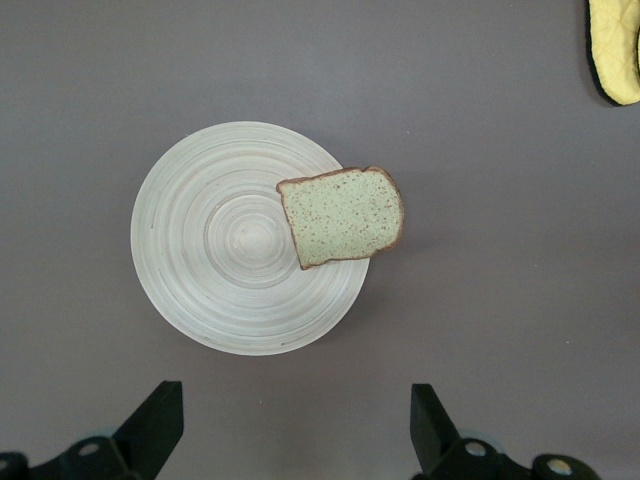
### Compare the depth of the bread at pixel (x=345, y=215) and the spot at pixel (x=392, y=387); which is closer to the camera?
The bread at pixel (x=345, y=215), I think.

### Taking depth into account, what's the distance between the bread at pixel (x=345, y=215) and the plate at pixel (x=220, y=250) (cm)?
Looks like 17.6 cm.

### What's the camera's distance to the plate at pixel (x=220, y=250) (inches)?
Its depth is about 20.3 in.

